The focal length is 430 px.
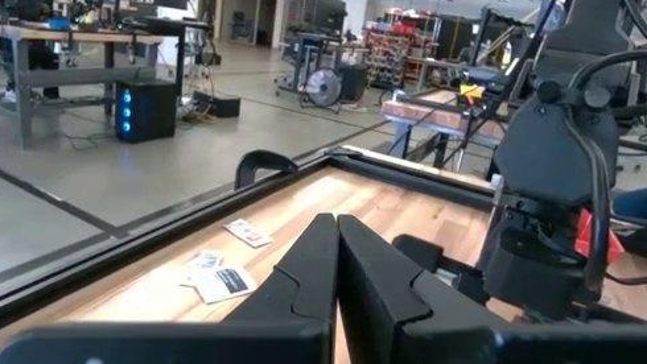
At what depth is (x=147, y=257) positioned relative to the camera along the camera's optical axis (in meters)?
0.451

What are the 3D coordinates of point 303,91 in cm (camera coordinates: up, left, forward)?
(101.5, 23.4, 476.3)

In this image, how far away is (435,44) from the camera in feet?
14.210

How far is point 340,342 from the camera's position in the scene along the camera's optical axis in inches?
14.89

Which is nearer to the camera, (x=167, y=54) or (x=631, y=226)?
(x=631, y=226)

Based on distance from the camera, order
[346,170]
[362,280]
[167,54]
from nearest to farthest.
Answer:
1. [362,280]
2. [346,170]
3. [167,54]

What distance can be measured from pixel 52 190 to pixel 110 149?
885 millimetres

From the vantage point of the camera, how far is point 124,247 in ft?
1.440

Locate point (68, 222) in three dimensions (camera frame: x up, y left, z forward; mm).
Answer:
(-214, 1353, 2192)

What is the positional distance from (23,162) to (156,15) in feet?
5.179

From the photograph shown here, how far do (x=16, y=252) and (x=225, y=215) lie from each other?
1842 mm

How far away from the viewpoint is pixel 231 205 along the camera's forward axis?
0.590 metres

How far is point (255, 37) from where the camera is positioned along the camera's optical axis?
490.8 cm

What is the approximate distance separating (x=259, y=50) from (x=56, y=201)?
3343mm

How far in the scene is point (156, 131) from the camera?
3501mm

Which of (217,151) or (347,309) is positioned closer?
(347,309)

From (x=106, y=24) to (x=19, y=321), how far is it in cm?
315.3

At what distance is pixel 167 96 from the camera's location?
137.31 inches

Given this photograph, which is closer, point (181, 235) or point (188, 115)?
point (181, 235)

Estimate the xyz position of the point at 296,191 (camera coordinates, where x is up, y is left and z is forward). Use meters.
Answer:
(-0.016, 0.045, 0.701)

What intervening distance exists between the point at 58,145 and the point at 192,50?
1553 millimetres

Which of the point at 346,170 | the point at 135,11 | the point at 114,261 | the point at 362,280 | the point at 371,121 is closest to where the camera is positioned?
the point at 362,280

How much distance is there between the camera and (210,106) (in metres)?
4.231
